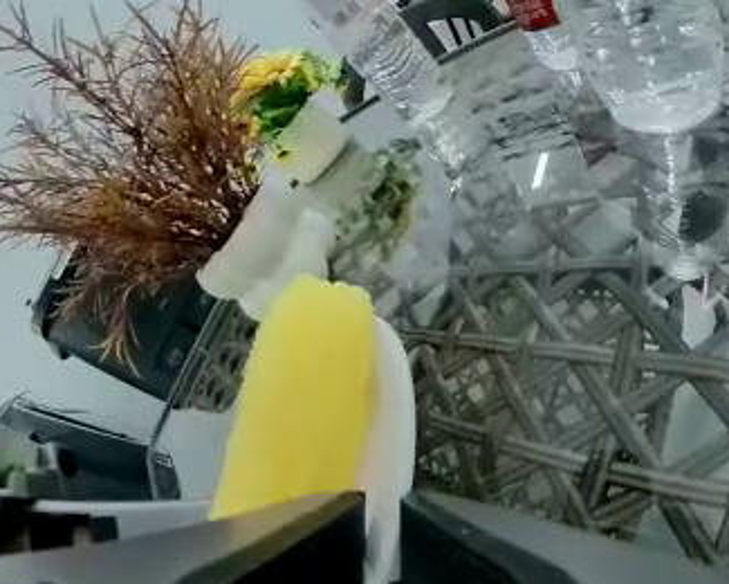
Prompt: What's the distance to the spot at pixel (438, 365) from the camera position? Round it. Say it as you would aloud.
Response: Seventeen centimetres.

Prompt: For this image, determine the depth of the spot at pixel (687, 450). Round it. Say it as you would aloud.
Response: Seven centimetres.

Prompt: What's the distance from my viewpoint to the spot at pixel (490, 324)? Round it. Say it as you would aloud.
Response: Sixteen centimetres.

Prompt: how far away is the spot at pixel (642, 302) from the camera in this shot
Round it. Say it as you would aloud.
Response: Eleven centimetres.

Prompt: Please report the distance between the lens and the spot at pixel (463, 187). Round it. Say it as you would aloud.
Response: Twenty-three centimetres.

